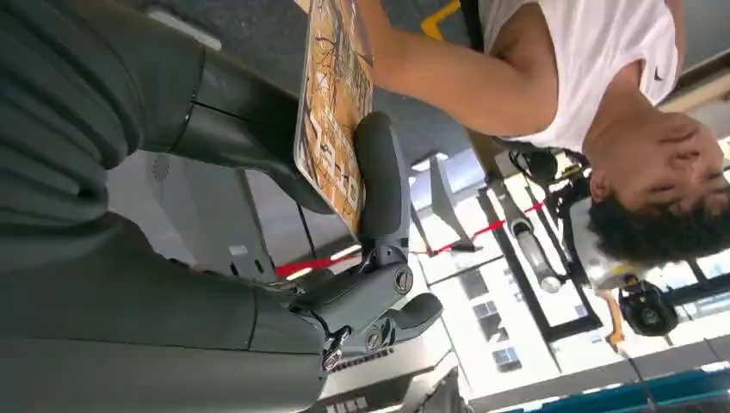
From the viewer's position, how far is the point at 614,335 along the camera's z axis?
1482 mm

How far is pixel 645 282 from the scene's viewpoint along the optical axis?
1.50 metres

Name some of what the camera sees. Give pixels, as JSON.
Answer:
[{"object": "card", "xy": [334, 112]}]

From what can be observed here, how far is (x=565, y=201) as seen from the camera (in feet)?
5.42

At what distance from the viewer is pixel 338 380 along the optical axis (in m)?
5.64
